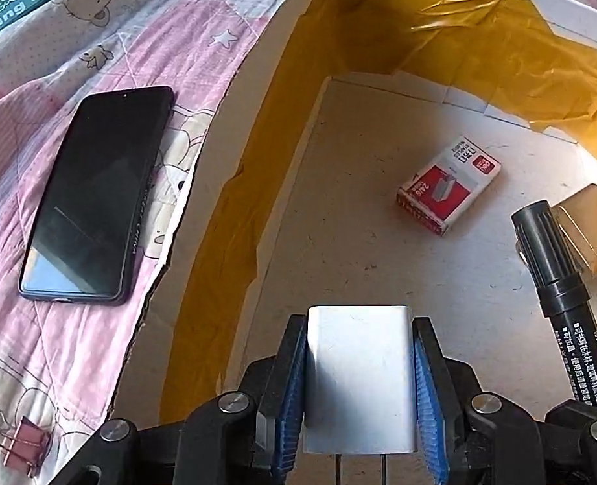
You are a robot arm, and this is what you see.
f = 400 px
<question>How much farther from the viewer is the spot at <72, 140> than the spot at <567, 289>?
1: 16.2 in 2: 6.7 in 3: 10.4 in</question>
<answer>2: 6.7 in</answer>
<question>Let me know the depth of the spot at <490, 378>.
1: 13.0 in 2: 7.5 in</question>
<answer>2: 7.5 in</answer>
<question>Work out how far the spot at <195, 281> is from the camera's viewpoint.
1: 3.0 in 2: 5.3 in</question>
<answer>2: 5.3 in</answer>
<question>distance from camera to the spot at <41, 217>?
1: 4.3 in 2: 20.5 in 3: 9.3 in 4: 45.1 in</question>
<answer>3: 9.3 in</answer>
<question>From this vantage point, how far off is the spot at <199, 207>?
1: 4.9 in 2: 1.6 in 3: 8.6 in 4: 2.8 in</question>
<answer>1: 4.9 in</answer>
